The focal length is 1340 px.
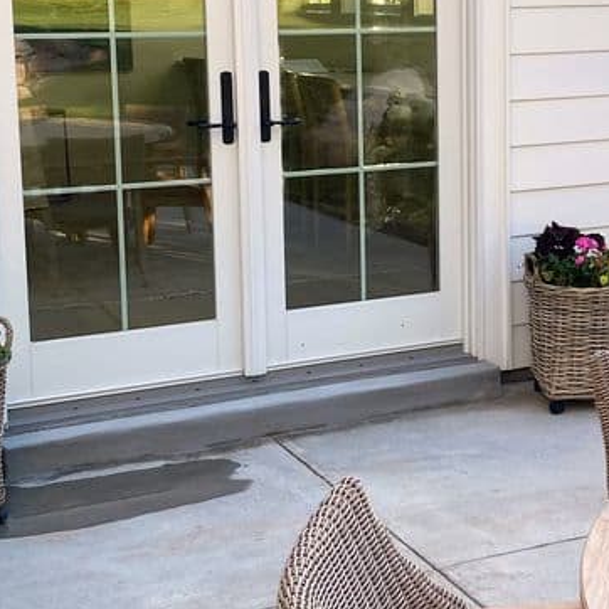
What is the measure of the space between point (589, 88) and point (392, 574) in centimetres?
302

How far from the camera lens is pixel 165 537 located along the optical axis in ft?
11.2

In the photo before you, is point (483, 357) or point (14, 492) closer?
point (14, 492)

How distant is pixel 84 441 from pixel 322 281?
2.99 ft

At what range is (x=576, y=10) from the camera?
438cm

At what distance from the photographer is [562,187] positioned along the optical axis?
448 centimetres

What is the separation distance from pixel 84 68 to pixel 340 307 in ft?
3.66

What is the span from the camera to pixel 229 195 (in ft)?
13.5

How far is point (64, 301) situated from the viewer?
4024mm

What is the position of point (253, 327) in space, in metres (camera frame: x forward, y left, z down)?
(4.21, 0.16, 0.07)

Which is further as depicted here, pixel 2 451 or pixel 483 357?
pixel 483 357

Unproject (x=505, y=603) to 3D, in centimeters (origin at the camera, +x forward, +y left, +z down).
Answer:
(296, -44, 66)

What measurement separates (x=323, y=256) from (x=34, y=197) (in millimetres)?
932

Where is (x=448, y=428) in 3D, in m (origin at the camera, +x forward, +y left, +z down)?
(4.19, -0.45, 0.39)

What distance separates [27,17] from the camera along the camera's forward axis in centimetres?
384

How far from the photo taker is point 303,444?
4.07 metres

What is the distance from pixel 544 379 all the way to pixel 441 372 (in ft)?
1.12

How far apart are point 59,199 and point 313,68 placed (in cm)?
89

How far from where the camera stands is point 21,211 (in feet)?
12.8

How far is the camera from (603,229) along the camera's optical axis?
15.0ft
